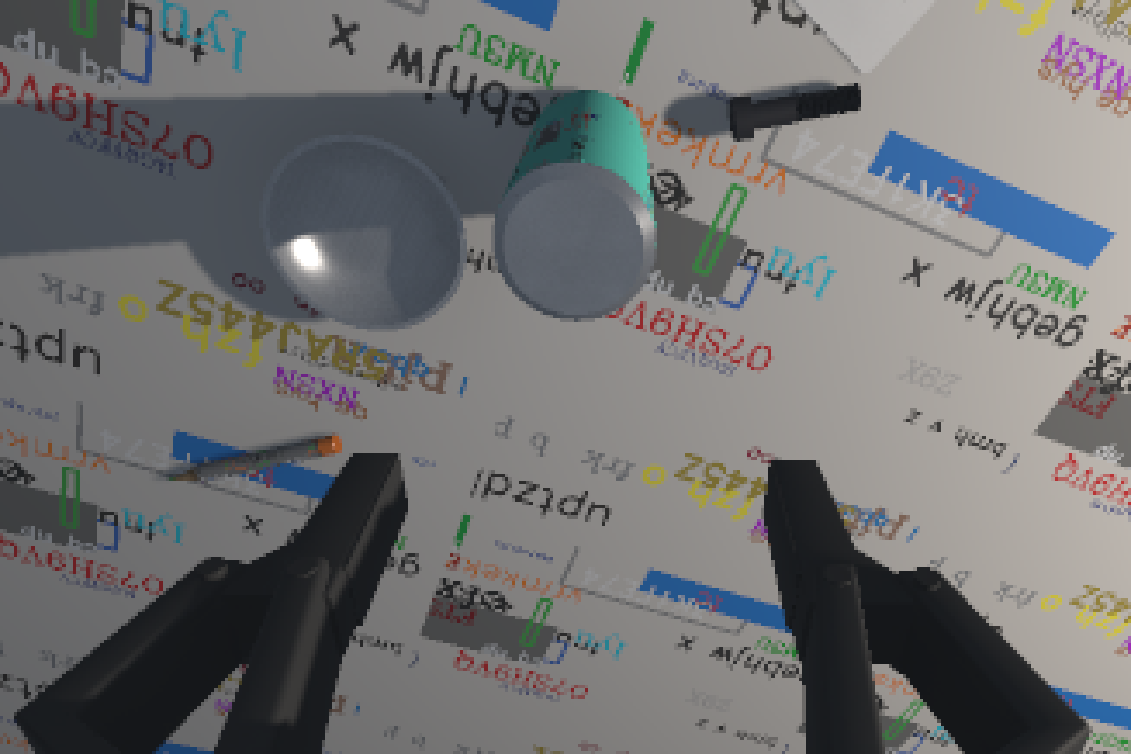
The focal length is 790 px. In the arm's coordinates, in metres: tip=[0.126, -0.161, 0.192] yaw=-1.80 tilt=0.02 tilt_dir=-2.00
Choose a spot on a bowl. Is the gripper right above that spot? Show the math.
Bowl: at (364, 233)
Going straight down, the gripper lands at: (597, 291)
Offset right in the image ≈ -0.115 m
Offset up in the image ≈ -0.026 m, after correcting for the viewing angle (in raw pixels, the point is above the landing spot)
Image right, in the arm's axes = (cos(yaw), sin(yaw)) = (cos(-1.80), sin(-1.80)) = (-0.227, -0.974)
Image up, in the arm's axes = (-sin(yaw), cos(yaw)) = (0.974, -0.227)
Move = offset right × image right + offset up × image up = -0.115 × (-0.227, -0.974) + (-0.026) × (0.974, -0.227) = (0.001, 0.118) m
Goal = tip + move = (0.126, -0.161) + (0.001, 0.118) = (0.127, -0.043) m
Length of the move = √(0.001² + 0.118²) = 0.118 m
Lined up (within 0.02 m)? 0.118 ≥ 0.02, so no
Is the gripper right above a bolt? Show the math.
Bolt: at (790, 108)
Going straight down, the gripper lands at: (597, 291)
Offset right in the image ≈ 0.081 m
Offset up in the image ≈ 0.036 m
Image right, in the arm's axes = (cos(yaw), sin(yaw)) = (cos(-1.80), sin(-1.80)) = (-0.227, -0.974)
Image up, in the arm's axes = (-sin(yaw), cos(yaw)) = (0.974, -0.227)
Move = offset right × image right + offset up × image up = 0.081 × (-0.227, -0.974) + 0.036 × (0.974, -0.227) = (0.017, -0.087) m
Goal = tip + move = (0.126, -0.161) + (0.017, -0.087) = (0.143, -0.248) m
Length of the move = √(0.017² + (-0.087)²) = 0.089 m
Lined up (within 0.02 m)? 0.089 ≥ 0.02, so no
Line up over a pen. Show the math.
Pen: at (264, 458)
Going straight down, the gripper lands at: (597, 291)
Offset right in the image ≈ -0.190 m
Offset up in the image ≈ -0.153 m
Image right, in the arm's axes = (cos(yaw), sin(yaw)) = (cos(-1.80), sin(-1.80)) = (-0.227, -0.974)
Image up, in the arm's axes = (-sin(yaw), cos(yaw)) = (0.974, -0.227)
Move = offset right × image right + offset up × image up = -0.190 × (-0.227, -0.974) + (-0.153) × (0.974, -0.227) = (-0.106, 0.220) m
Goal = tip + move = (0.126, -0.161) + (-0.106, 0.220) = (0.020, 0.059) m
Length of the move = √((-0.106)² + 0.220²) = 0.244 m
Lined up to begin with (within 0.02 m)? 0.244 ≥ 0.02, so no
